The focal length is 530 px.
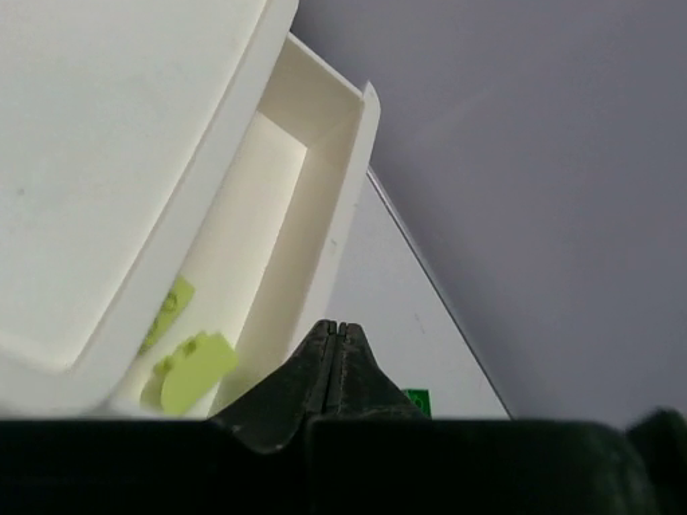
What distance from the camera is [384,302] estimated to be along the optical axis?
0.604 m

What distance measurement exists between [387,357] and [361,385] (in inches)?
19.44

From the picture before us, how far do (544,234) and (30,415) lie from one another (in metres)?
0.564

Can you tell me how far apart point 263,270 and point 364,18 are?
437mm

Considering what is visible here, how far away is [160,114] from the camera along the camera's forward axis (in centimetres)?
22.9

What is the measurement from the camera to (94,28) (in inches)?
8.85

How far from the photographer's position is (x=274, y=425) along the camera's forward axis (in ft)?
0.248

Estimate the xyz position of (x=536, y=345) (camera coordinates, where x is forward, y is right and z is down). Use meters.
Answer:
(0.674, 0.251, 0.114)

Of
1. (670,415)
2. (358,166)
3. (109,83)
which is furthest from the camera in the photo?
(358,166)

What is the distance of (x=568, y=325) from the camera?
635mm

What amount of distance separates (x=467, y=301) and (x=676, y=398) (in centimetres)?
26.5

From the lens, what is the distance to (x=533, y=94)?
21.98 inches

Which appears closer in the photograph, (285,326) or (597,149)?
(285,326)

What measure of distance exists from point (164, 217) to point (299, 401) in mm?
143

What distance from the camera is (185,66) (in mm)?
246

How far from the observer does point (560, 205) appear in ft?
1.921

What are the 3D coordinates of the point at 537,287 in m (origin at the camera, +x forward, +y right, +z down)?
(0.642, 0.239, 0.037)

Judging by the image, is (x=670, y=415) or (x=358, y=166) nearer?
(x=670, y=415)

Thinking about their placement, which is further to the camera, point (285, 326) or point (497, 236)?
point (497, 236)

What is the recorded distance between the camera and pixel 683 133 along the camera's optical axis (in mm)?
486

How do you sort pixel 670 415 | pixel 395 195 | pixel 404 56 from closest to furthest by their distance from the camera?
pixel 670 415 → pixel 404 56 → pixel 395 195

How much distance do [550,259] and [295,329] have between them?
1.469ft

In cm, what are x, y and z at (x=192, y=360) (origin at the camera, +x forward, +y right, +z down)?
(27.2, -7.8, 5.3)
